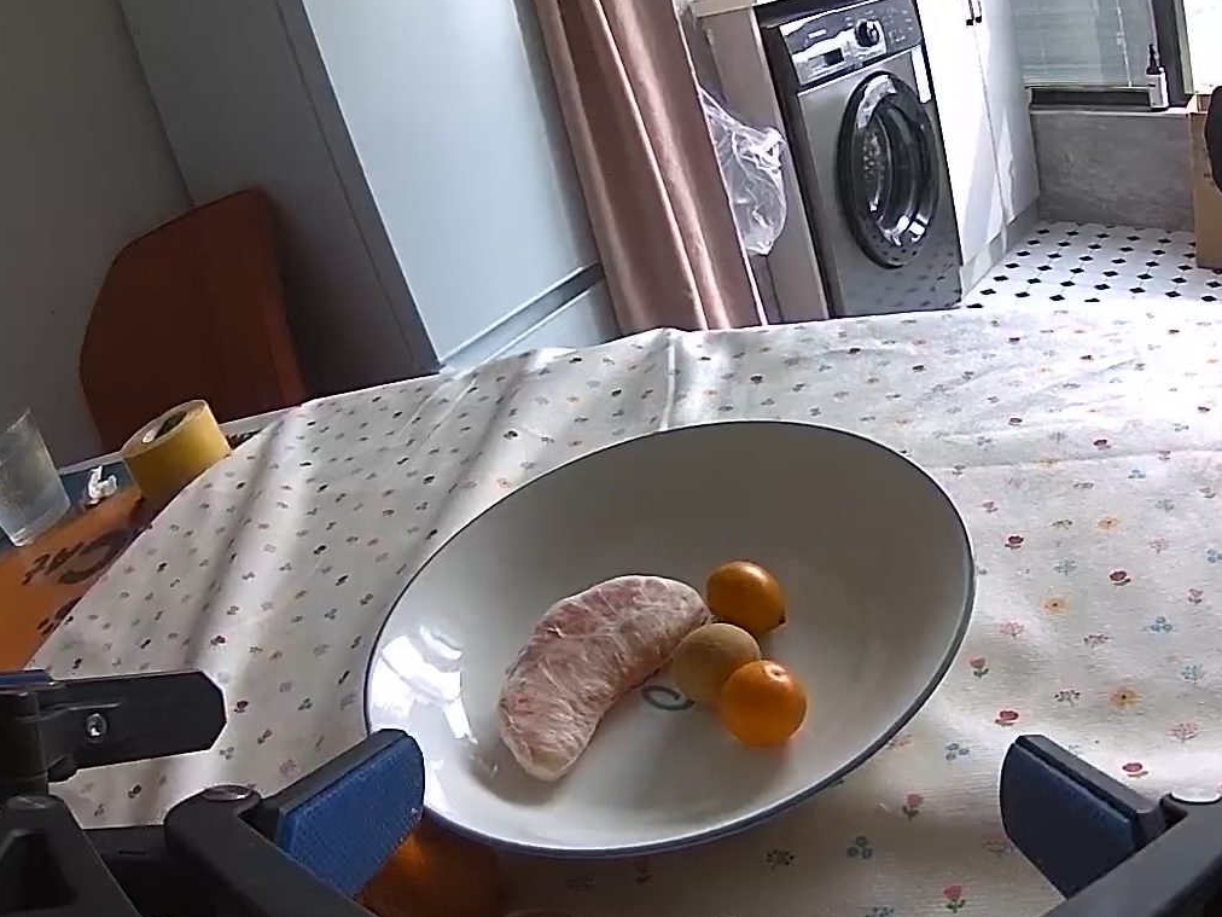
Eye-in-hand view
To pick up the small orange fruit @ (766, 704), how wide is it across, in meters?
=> Maybe 0.026 m.
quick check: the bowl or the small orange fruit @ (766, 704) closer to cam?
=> the small orange fruit
